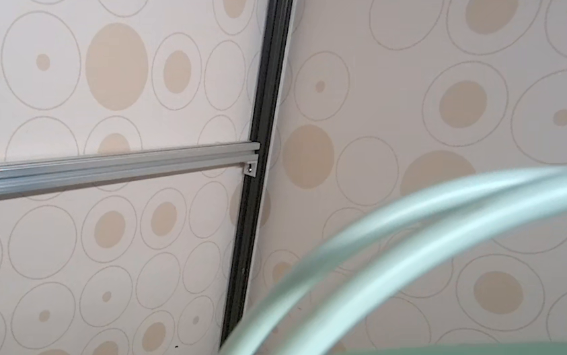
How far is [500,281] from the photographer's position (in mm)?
703

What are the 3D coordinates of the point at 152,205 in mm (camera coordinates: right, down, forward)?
(-219, 43, 725)

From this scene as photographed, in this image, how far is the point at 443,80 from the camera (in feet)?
2.401

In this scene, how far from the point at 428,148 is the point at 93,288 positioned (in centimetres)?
54.7

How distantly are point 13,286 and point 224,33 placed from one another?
1.623 feet

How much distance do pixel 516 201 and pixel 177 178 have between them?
71.7 cm

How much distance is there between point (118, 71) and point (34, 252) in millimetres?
263

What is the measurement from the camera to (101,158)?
585mm

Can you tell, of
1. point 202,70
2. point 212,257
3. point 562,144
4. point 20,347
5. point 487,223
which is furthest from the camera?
point 212,257

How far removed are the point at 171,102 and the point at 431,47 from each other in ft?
1.242

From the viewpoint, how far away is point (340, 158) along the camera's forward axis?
0.823 meters

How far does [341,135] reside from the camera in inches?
32.30

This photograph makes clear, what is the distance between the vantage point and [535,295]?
26.86 inches

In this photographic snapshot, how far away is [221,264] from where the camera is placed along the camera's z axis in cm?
91.3

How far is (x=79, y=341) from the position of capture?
0.654m

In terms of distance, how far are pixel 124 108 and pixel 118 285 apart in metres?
0.270

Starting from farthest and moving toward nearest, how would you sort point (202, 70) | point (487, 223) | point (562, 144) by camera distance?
point (202, 70) → point (562, 144) → point (487, 223)

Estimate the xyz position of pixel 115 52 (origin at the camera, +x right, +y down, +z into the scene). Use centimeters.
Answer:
(-22.9, -15.6, 60.7)

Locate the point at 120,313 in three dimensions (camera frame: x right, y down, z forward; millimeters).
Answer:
(-279, 216, 715)

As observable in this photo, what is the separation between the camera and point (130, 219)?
690 millimetres

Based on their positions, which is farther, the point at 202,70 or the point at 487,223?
the point at 202,70

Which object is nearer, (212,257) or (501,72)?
(501,72)

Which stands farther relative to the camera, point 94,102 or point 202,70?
point 202,70
